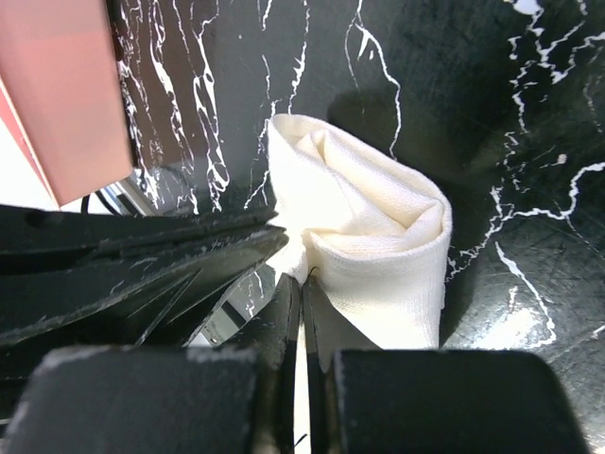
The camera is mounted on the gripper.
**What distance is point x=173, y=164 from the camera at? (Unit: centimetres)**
I'd estimate 31.2 cm.

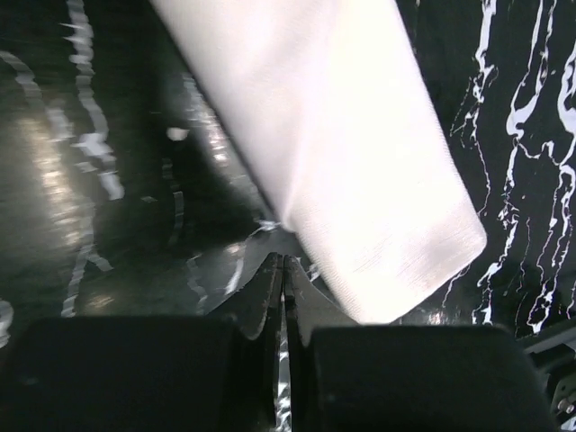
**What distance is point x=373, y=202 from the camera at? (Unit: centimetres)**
I'd estimate 15.6 cm.

